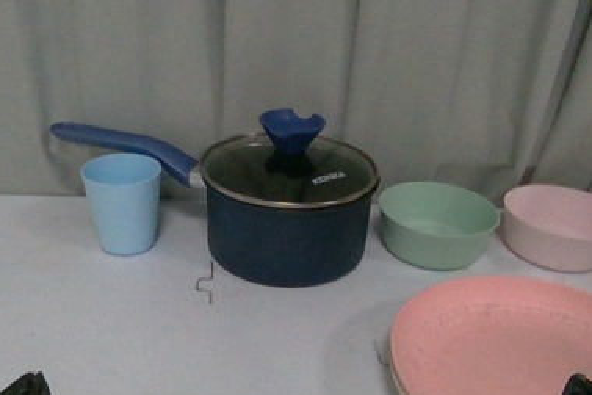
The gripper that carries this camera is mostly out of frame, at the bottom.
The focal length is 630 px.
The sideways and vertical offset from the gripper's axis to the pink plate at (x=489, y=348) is 19.4 cm right and 25.0 cm down.
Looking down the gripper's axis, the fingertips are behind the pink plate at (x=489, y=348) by 31.3 cm.
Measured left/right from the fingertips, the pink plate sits 19.4 cm right.
